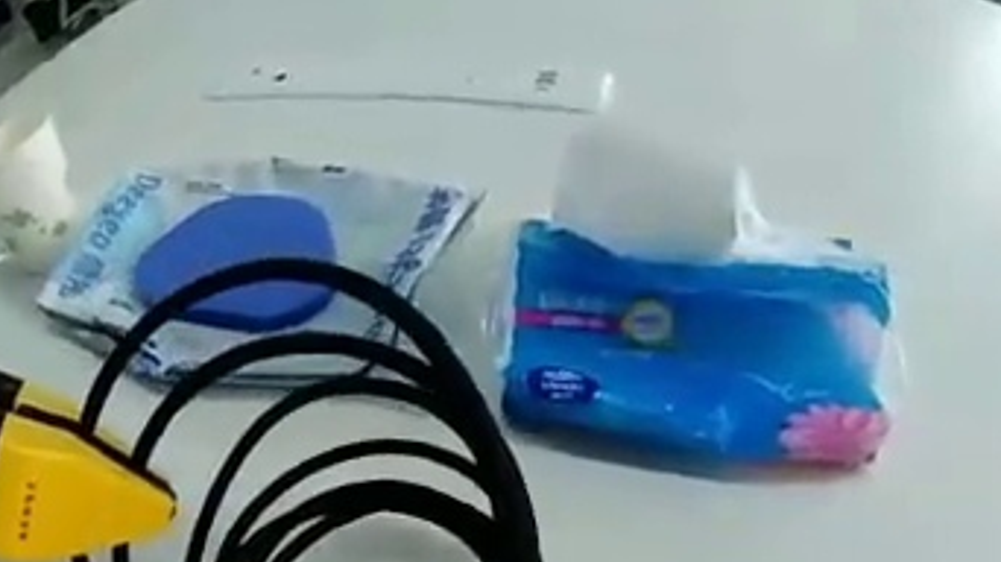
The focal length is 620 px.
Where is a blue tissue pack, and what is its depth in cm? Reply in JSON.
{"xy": [733, 358], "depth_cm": 20.0}
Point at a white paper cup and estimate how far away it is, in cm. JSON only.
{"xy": [10, 174], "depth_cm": 25.3}
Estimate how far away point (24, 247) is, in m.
0.289
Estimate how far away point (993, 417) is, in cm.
19.7
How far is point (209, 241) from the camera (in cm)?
27.8
